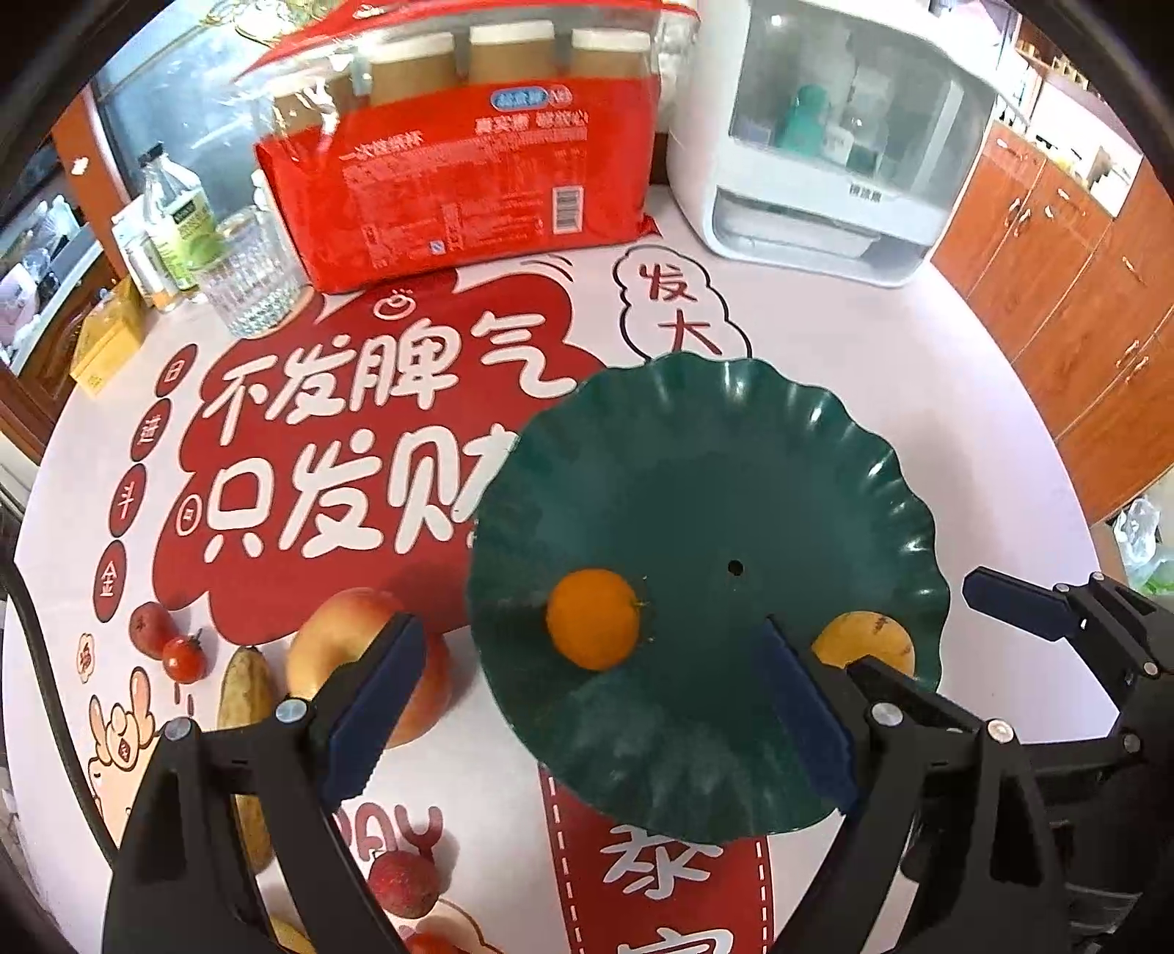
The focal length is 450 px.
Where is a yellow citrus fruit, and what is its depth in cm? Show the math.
Location: (593, 607)
Endpoints: (592, 569), (592, 669)
Span in pixels = 669 - 569 = 100 px
True span ≈ 3.9 cm
Distance from the camera = focal length · true span / span in pixels = 450 · 3.9 / 100 = 17.6 cm
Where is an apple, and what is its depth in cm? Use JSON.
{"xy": [340, 630], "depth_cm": 13.8}
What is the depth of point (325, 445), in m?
0.240
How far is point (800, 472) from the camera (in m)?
0.224
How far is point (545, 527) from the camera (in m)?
0.202
